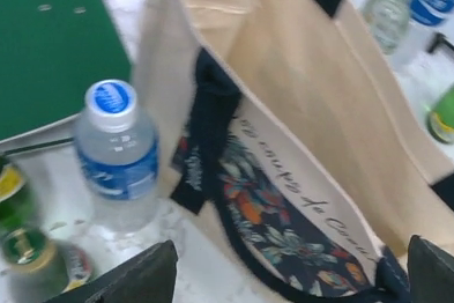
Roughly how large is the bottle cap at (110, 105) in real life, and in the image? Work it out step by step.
True span ~ 3.5 cm
Edges: (110, 80), (110, 132)
Span in pixels = 132 - 80 = 52 px
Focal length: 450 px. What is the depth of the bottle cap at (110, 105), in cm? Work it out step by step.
Depth = focal length * true span / span in pixels = 450 * 3.5 / 52 = 30.3 cm
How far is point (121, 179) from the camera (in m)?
0.352
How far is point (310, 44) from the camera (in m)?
0.378
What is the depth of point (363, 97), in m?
0.364
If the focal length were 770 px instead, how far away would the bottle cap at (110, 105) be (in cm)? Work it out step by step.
Depth = focal length * true span / span in pixels = 770 * 3.5 / 52 = 51.8 cm
